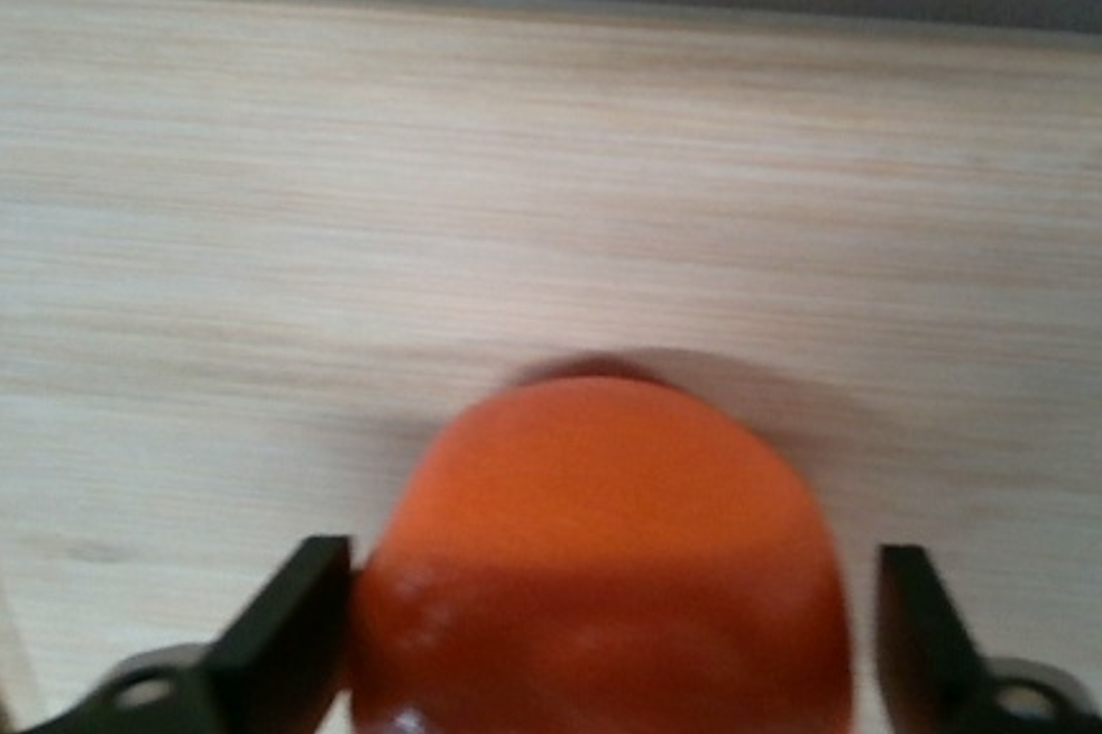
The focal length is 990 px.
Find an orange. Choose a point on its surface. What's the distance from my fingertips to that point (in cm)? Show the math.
Where the fingertips would meet: at (615, 608), depth ≈ 16.4 cm
Orange: at (602, 607), depth ≈ 12.4 cm
Ahead = object depth - fingertip depth = 12.4 - 16.4 = -4.0 cm
Right of the fingertips ≈ 0.1 cm
Down from the fingertips ≈ -1.5 cm
Distance = sqrt(ahead^2 + right^2 + down^2) = sqrt((-4.0)^2 + 0.1^2 + (-1.5)^2) = 4.3 cm
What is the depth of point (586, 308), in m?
0.160
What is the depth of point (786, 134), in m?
0.146
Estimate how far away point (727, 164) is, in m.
0.149
